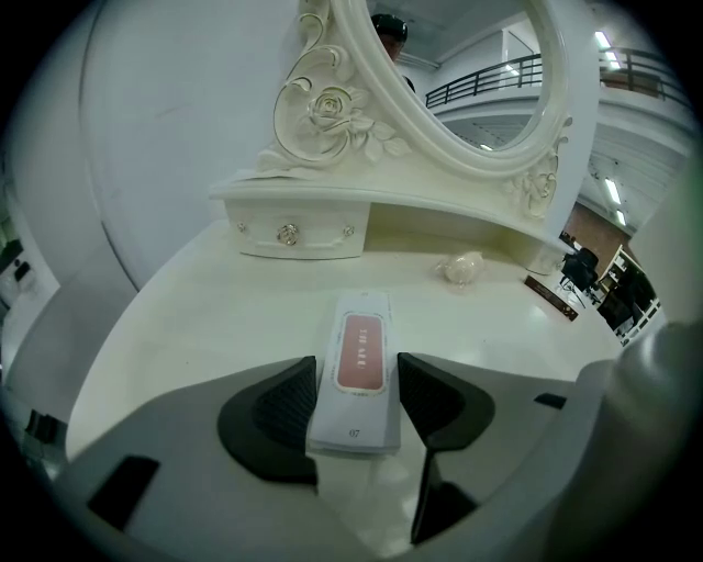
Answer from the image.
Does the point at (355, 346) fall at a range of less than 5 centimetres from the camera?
No.

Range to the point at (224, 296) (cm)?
Around 14.4 centimetres.

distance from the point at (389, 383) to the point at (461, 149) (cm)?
Around 35.3 centimetres.

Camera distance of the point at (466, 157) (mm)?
Around 221 millimetres.

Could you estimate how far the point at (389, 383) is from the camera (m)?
Around 0.097 metres.

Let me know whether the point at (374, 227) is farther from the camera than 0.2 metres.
Yes.

